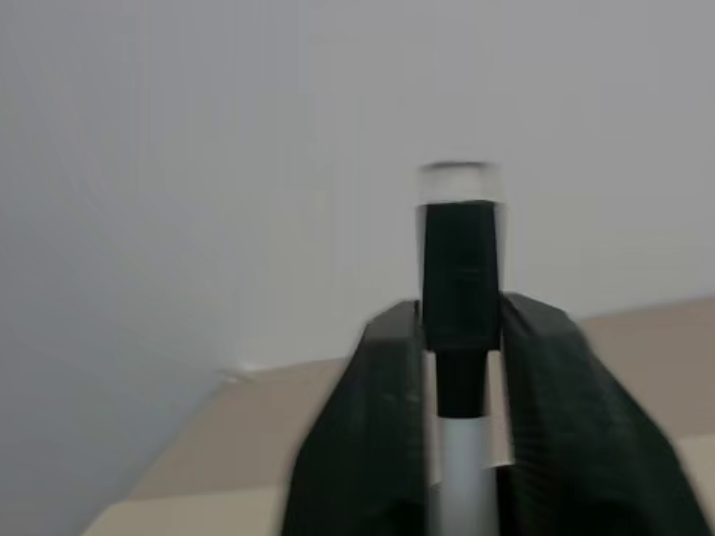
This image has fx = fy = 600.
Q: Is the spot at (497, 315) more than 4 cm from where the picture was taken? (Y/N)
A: Y
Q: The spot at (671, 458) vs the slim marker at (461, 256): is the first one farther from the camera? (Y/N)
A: N
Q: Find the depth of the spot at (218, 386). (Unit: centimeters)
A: 56.6
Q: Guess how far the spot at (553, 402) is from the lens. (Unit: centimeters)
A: 6.6
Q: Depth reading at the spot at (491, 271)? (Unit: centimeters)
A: 9.3
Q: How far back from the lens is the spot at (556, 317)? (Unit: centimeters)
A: 8.8
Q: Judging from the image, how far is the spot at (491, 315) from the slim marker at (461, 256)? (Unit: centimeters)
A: 1.0
